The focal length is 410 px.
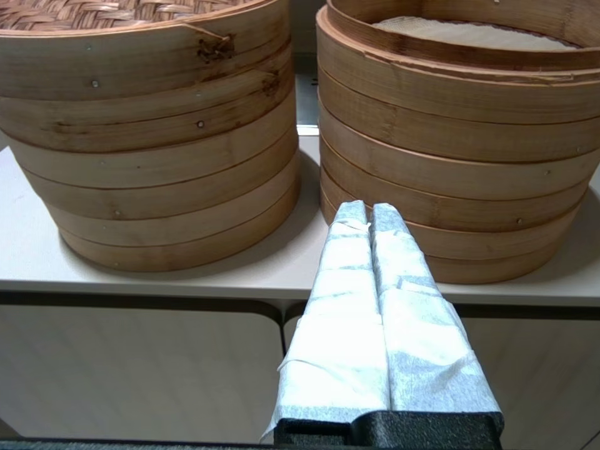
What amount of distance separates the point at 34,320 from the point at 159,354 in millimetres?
126

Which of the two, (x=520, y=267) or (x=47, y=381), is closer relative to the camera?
(x=520, y=267)

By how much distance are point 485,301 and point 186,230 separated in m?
0.27

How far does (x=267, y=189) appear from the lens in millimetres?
381

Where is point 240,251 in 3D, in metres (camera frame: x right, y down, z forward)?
(-0.055, 0.027, 0.398)

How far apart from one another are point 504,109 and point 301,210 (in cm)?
23.4

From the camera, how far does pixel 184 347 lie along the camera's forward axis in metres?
0.43

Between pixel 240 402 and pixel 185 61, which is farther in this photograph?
pixel 240 402

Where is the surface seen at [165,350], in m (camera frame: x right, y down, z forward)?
(-0.142, 0.134, 0.443)

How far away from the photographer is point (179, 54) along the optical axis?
0.882 feet

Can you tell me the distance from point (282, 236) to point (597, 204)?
0.34 meters

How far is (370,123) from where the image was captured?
0.958ft

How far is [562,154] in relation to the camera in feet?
0.88

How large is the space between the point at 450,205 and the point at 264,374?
28.5cm

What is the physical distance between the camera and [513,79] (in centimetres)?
24.1

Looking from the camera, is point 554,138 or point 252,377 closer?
point 554,138

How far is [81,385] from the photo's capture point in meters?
0.51

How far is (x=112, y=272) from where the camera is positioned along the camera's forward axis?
1.271ft

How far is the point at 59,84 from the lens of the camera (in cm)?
27.6

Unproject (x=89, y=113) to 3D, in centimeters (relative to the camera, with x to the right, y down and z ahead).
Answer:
(-14.2, -7.5, 28.8)

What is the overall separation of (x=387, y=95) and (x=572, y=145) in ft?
0.43
